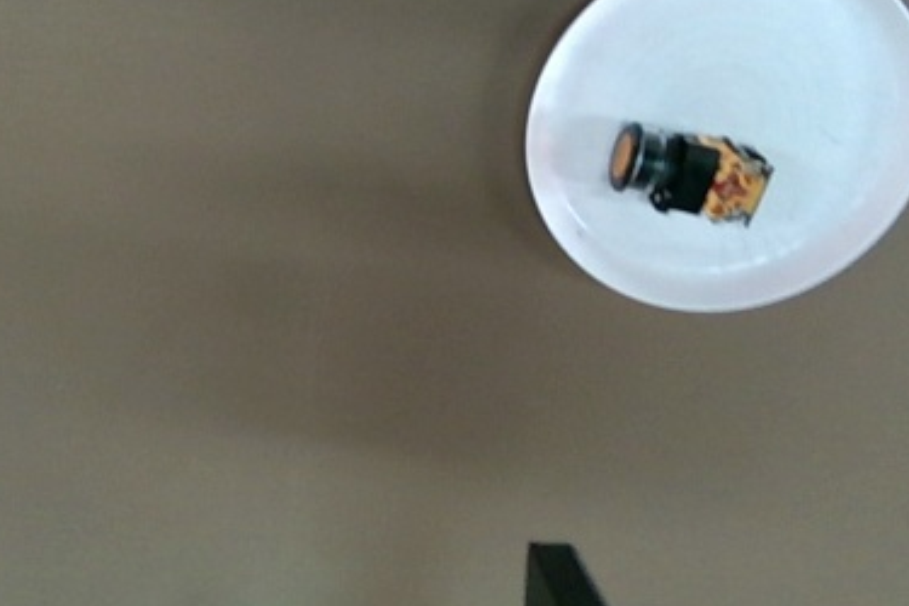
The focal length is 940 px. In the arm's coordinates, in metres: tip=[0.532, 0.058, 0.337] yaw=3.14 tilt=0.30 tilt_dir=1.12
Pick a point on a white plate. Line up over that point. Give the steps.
White plate: pixel (769, 44)
Spot straight below the gripper: (381, 91)
Error right in the image ≈ 0.181 m
Error up in the image ≈ 0.028 m
Image right, in the arm's axes = (cos(yaw), sin(yaw)) = (cos(3.14), sin(3.14)) = (-1.000, 0.002)
Image up, in the arm's axes = (-sin(yaw), cos(yaw)) = (-0.002, -1.000)
Move = error right × image right + error up × image up = 0.181 × (-1.000, 0.002) + 0.028 × (-0.002, -1.000) = (-0.181, -0.028) m
Target = tip + move = (0.532, 0.058) + (-0.181, -0.028) = (0.351, 0.030) m
Distance to move = √((-0.181)² + (-0.028)²) = 0.183 m
Lined up already (within 0.02 m)? 0.183 ≥ 0.02, so no
